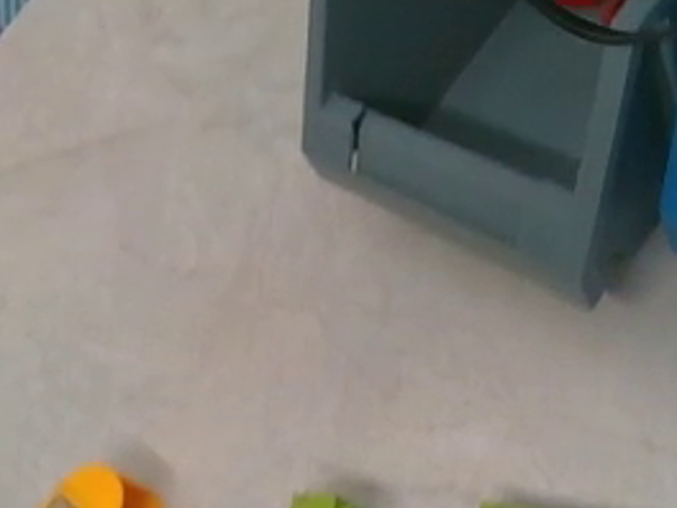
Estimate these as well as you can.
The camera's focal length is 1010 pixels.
Checking: how far is point x=193, y=42 from my camera right now? Report lengths in centimetres. No need to be exact. Write numbers in words. Sixty-one centimetres
Checking: how far is point x=519, y=209 from my camera right now? Report lengths in centimetres. No need to be exact. Write numbers in words. Thirty-eight centimetres
Checking: how far is point x=126, y=255 from my camera right now? Report lengths in centimetres. No need to be exact. Write numbers in words. Fifty-four centimetres
Checking: how far is point x=119, y=70 from my camera right now? Report lengths in centimetres. No need to be exact. Write numbers in words. Sixty-three centimetres
